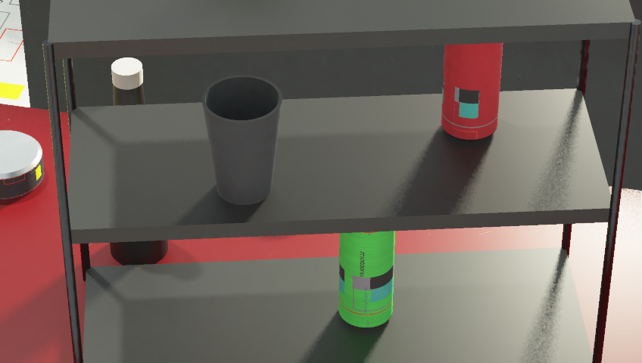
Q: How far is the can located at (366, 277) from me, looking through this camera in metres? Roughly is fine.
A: Roughly 2.0 m.
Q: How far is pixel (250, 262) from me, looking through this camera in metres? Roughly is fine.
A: Roughly 2.1 m.
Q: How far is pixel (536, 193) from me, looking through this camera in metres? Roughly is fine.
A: Roughly 1.9 m.
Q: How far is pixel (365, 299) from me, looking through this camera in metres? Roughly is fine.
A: Roughly 2.0 m.
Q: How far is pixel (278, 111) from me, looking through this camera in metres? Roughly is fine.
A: Roughly 1.8 m.
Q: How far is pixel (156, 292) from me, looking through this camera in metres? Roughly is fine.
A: Roughly 2.1 m.
